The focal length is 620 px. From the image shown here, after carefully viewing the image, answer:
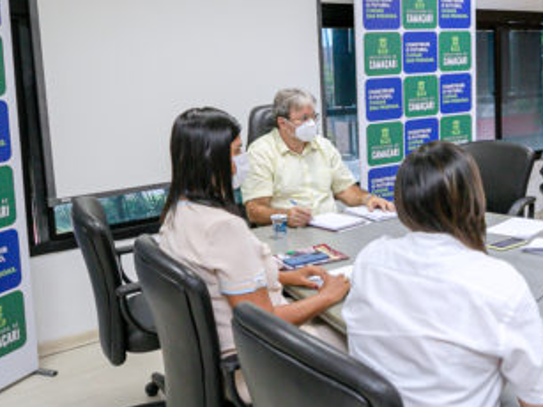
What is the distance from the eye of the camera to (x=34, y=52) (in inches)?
135

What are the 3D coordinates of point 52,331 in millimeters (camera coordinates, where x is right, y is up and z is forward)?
(-1173, -690, 3844)

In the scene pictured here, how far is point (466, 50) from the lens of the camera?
4.76 metres

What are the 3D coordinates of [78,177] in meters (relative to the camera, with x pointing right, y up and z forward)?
(-1.02, 0.16, 3.68)

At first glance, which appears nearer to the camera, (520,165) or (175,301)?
(175,301)

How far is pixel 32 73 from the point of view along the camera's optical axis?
3.59m

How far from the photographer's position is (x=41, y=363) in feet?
12.2

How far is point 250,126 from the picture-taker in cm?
371

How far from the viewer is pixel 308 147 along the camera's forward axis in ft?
10.9

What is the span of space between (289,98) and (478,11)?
2738 millimetres

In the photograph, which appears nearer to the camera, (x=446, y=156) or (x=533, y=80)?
(x=446, y=156)

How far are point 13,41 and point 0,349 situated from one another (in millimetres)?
1573

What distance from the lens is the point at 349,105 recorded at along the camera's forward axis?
4.64 m

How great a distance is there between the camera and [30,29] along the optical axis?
3.42 metres

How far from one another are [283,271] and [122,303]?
66 cm

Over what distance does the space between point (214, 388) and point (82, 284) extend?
88.5 inches

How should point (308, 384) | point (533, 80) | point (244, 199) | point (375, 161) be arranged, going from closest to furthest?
point (308, 384), point (244, 199), point (375, 161), point (533, 80)

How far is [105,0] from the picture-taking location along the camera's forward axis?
355 centimetres

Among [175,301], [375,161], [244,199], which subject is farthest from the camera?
[375,161]

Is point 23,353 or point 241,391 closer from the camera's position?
point 241,391

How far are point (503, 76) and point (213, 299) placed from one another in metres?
4.45

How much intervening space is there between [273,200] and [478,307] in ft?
7.19

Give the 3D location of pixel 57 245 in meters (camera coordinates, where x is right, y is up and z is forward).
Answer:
(-1.15, -0.21, 3.80)
